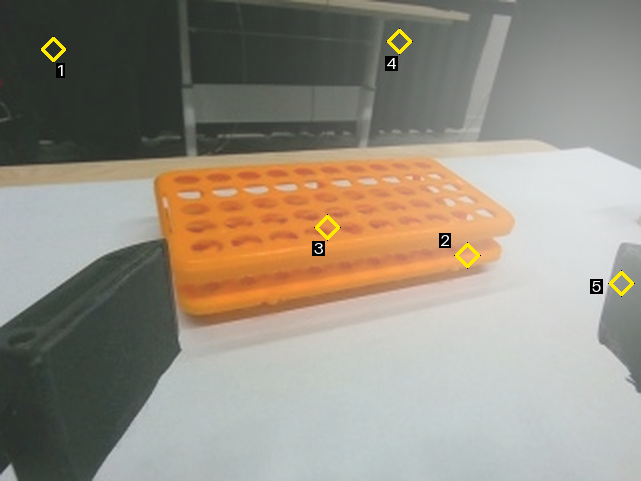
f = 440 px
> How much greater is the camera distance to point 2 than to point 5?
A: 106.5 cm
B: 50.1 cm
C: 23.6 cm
C
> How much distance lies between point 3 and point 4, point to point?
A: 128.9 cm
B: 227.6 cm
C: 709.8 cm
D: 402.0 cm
B
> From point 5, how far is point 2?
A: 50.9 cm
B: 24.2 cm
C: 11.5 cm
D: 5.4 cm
B
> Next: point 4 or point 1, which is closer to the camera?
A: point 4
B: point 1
B
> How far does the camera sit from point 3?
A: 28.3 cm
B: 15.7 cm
A
